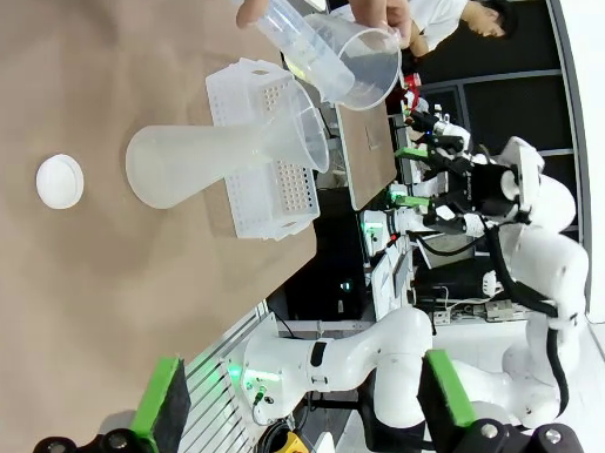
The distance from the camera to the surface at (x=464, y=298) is 4.31 m.
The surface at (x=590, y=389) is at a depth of 2.79 m.
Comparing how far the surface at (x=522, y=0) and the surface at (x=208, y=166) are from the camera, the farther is the surface at (x=522, y=0).
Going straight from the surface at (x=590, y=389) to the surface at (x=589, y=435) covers 0.57 m.
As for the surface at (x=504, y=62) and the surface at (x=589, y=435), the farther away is the surface at (x=504, y=62).
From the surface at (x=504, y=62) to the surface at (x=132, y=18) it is 4.41 m.
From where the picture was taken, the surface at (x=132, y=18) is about 0.49 m away.
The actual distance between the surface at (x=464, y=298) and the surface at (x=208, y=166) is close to 4.36 m.
